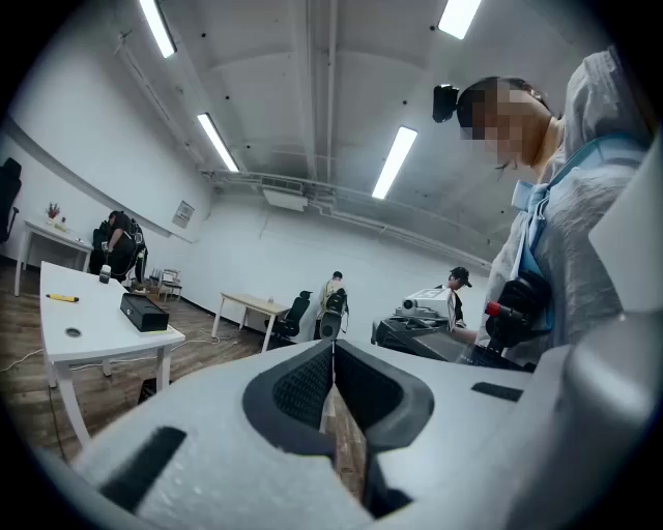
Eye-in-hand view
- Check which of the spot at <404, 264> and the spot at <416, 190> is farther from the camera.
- the spot at <404, 264>
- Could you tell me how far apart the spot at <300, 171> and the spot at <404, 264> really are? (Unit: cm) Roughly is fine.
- 304 cm
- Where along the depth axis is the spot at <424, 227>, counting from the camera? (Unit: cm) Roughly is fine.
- 341 cm
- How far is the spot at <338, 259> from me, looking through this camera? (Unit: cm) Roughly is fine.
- 336 cm
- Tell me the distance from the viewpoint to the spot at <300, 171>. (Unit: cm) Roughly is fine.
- 296 cm
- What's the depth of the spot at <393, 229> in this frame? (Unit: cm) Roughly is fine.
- 301 cm
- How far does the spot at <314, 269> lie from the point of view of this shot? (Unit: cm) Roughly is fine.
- 330 cm
